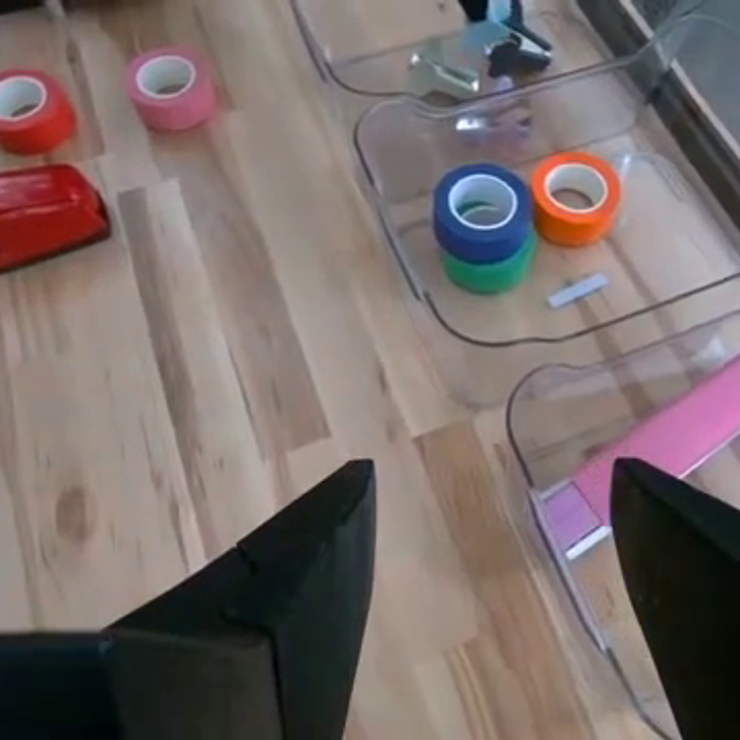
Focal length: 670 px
What gripper opening do I need for the blue roll located at <479, 192> in cm? Answer in JSON.
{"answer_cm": 6.0}

Give the 3D distance separating the green roll located at <494, 278> and the blue roll located at <479, 192>. Use cm. Answer in JSON.
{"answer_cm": 5.5}

